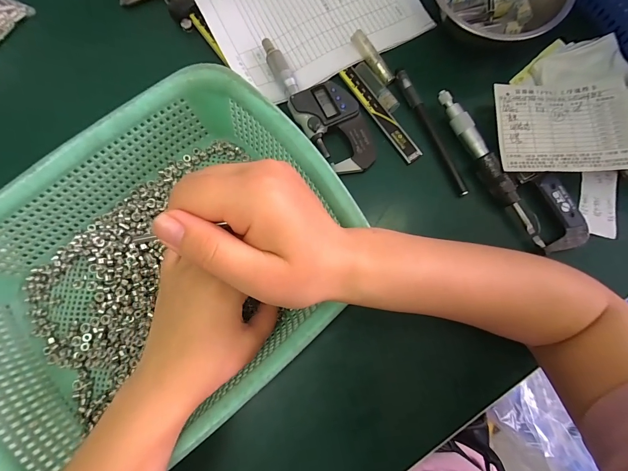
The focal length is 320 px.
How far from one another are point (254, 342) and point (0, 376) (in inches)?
7.60

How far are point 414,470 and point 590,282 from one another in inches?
10.40

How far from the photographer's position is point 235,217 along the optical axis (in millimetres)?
143

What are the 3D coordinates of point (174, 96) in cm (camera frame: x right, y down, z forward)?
(-11.0, -10.9, 25.0)

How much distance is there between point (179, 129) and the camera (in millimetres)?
280

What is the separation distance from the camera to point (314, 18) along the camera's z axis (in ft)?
1.08

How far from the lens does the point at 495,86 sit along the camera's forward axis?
11.87 inches

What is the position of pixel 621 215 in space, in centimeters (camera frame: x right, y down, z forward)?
(28.7, -1.9, 29.7)

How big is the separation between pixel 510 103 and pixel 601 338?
21.0cm

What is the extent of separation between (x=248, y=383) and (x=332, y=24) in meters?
0.34

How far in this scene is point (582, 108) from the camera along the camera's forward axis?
11.40 inches

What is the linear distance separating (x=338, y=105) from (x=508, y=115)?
0.517 feet

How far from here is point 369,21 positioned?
329 mm

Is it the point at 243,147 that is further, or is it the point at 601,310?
the point at 243,147

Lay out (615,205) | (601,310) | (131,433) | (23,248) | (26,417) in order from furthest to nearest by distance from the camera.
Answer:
(615,205) > (23,248) > (26,417) > (601,310) > (131,433)

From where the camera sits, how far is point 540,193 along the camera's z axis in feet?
0.96

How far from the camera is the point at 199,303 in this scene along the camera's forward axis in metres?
0.20

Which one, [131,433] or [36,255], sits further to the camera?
[36,255]

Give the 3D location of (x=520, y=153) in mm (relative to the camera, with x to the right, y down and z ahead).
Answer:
(186, -74, 287)

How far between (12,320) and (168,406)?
187 millimetres

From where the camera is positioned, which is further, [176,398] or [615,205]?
[615,205]

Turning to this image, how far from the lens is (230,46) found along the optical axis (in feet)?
1.06

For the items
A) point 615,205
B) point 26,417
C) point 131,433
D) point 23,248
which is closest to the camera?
point 131,433
